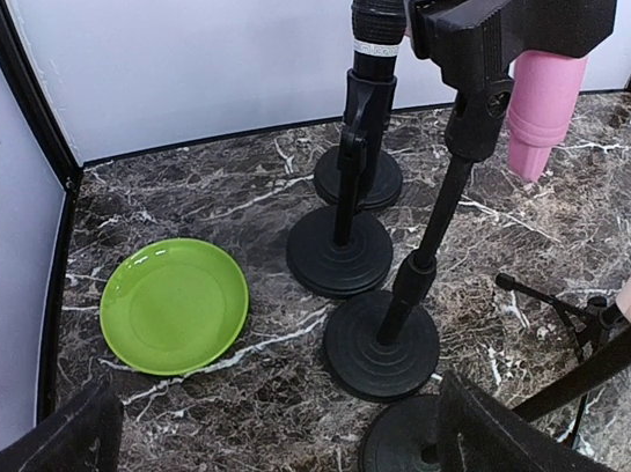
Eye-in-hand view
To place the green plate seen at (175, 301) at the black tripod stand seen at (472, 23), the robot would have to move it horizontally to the right in the image.
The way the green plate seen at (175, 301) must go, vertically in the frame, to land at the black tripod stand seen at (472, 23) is up.
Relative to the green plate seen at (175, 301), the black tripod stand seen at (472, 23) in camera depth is closer.
